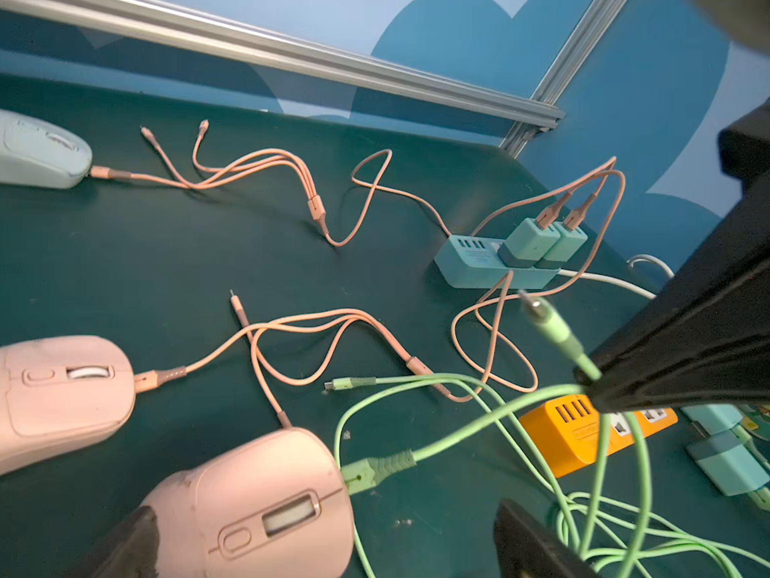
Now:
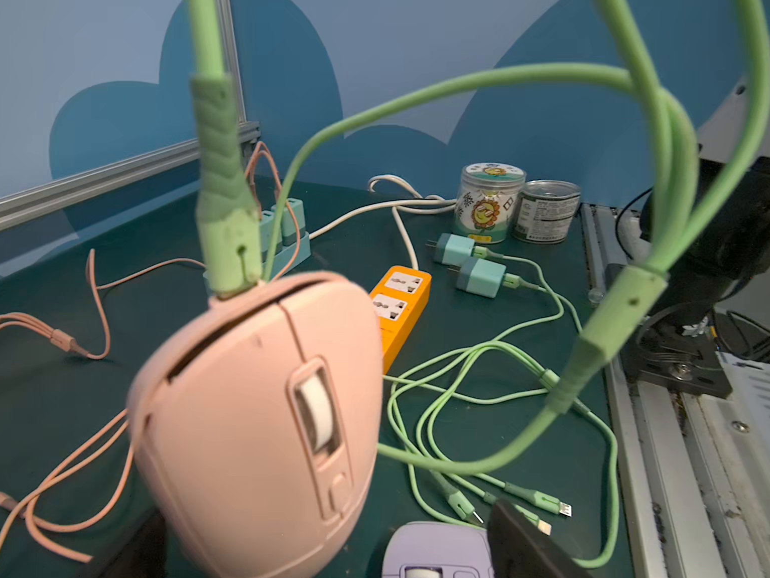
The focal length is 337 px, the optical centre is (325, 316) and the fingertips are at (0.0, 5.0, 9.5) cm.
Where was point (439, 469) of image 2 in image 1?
out of view
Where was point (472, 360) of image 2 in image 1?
[680, 548]
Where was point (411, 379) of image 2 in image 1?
[594, 505]
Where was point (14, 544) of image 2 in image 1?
[233, 349]
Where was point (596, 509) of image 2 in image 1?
out of view
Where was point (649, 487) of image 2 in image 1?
out of view
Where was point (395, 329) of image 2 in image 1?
[616, 446]
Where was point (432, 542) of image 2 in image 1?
out of view
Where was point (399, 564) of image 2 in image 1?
out of view
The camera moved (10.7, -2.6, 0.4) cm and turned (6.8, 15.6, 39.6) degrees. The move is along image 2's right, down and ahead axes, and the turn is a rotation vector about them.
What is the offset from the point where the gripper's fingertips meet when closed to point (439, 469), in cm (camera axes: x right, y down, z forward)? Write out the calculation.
In image 1: out of view, so can't triangulate
Depth ≈ 23.0 cm
Right of the camera ≈ 7.7 cm
Down from the camera ≈ 9.7 cm
Offset = (right, down, depth) - fingertips = (7.7, 9.7, 23.0) - (0.0, 5.0, 9.5) = (7.7, 4.7, 13.5) cm
If I closed now, would that point be between the fingertips? no
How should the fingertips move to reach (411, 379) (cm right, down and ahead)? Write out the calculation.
In image 1: (594, 505)
Lens distortion: small
Corrected for the turn = (594, 505) rotated by (-6.8, -15.6, -39.6) degrees = (537, 356)
Shift in x = 537 - 411 = 126 px
Pixels from centre = 537 - 325 = 212 px
Depth = (focal length · move right - pixels from centre · move ahead) / shift = (337 · 10.7 - 212 · 0.4) / 126 = (3605.9 - 84.8) / 126 = 3521.1 / 126 = 27.9 cm
Right of the camera ≈ 7.1 cm
Down from the camera ≈ 4.9 cm
Offset = (right, down, depth) - fingertips = (7.1, 4.9, 27.9) - (0.0, 5.0, 9.5) = (7.1, -0.1, 18.4) cm
If I closed now, would that point be between the fingertips? no
